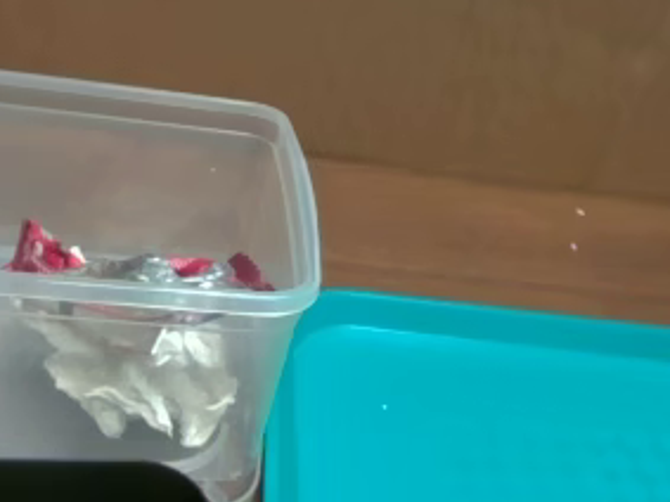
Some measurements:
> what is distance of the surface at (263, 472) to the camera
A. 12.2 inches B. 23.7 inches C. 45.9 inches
A
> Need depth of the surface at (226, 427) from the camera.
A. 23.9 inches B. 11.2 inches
B
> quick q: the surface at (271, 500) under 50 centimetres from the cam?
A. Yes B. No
A
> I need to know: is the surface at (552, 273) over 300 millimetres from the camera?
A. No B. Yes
B
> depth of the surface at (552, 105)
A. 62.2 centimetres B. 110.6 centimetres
A
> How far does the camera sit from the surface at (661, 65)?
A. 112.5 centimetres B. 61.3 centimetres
B
